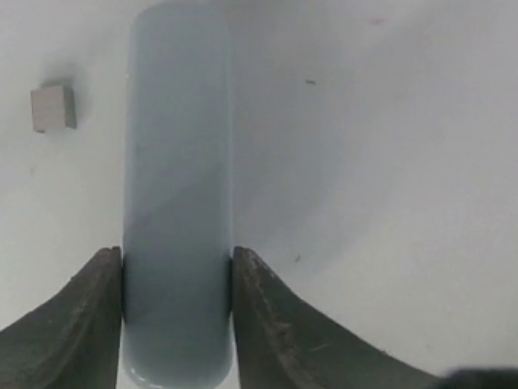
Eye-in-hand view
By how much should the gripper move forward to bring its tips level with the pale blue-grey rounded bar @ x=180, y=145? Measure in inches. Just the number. 0.8
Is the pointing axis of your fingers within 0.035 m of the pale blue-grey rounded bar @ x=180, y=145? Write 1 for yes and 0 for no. 1
